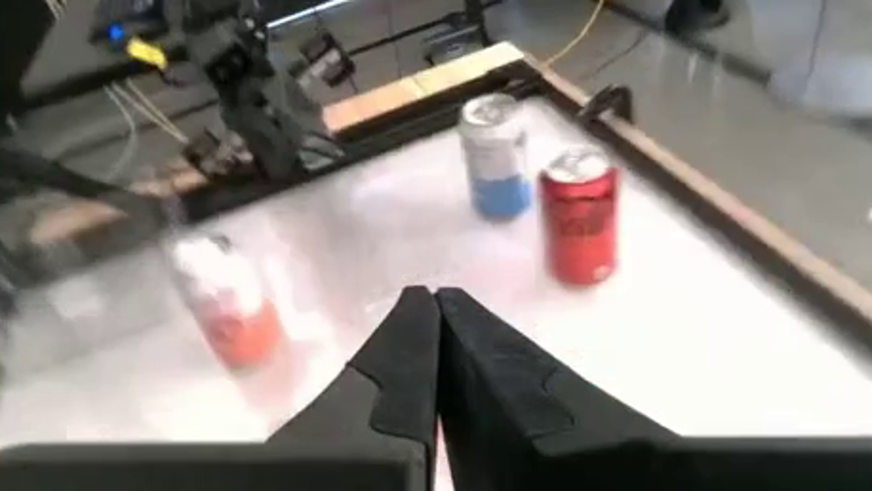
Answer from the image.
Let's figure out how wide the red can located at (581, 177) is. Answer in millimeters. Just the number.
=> 59
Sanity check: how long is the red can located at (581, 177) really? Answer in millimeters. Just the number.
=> 125
